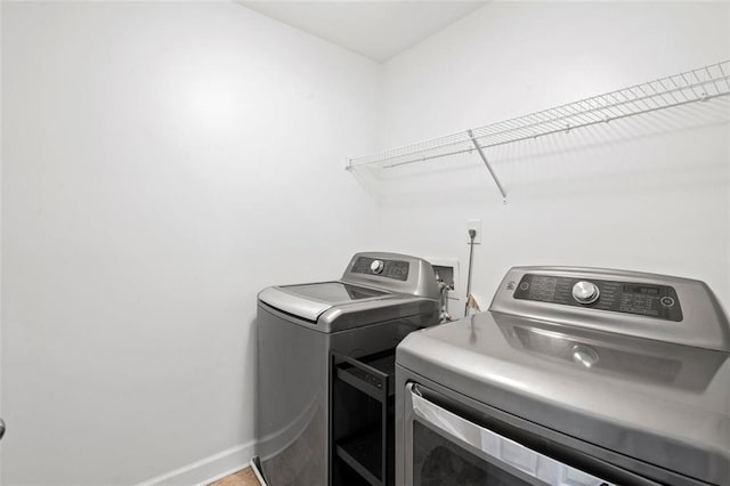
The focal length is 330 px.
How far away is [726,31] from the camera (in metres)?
0.99

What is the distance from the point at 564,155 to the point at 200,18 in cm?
170

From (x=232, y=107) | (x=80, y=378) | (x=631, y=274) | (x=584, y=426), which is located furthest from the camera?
(x=232, y=107)

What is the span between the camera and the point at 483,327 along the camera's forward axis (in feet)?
3.13

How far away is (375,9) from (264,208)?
1.14 m

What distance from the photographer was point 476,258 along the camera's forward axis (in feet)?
5.30

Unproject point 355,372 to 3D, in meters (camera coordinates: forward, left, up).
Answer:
(1.07, 0.03, -0.42)

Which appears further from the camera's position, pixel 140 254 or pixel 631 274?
pixel 140 254

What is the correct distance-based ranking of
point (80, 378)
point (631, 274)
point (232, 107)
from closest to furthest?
point (631, 274) < point (80, 378) < point (232, 107)

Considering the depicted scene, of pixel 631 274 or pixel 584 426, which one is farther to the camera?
pixel 631 274

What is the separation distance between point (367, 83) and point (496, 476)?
210 centimetres

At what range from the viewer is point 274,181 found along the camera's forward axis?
5.67 ft

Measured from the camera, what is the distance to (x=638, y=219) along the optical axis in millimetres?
1148

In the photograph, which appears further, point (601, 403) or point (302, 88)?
point (302, 88)

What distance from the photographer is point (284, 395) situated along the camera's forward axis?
1.33m

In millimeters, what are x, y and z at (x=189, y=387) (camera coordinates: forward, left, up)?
(1503, 800, -659)

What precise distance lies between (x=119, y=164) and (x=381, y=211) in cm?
141

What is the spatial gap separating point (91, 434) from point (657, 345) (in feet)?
6.31

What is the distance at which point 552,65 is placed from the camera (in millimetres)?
1360

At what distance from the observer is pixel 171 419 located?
1458mm

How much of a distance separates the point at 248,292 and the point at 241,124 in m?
0.83

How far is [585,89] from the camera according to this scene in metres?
1.26

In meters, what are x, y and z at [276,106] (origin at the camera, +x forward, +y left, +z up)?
(1.73, 0.46, 0.72)
